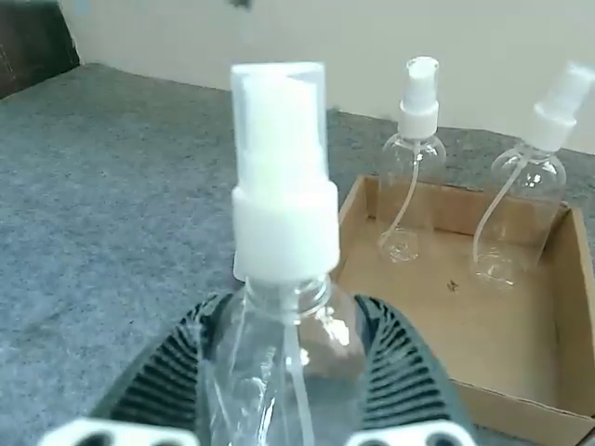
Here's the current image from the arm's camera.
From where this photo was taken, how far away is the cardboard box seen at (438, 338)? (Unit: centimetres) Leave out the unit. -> 25.9
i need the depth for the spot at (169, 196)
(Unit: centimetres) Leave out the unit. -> 39.2
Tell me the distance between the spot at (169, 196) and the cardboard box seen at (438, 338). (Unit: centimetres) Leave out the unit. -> 26.6
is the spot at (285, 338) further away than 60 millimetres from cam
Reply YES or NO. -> YES.
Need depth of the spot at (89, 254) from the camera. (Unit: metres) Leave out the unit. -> 0.338
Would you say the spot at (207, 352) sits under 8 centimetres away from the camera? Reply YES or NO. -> NO.
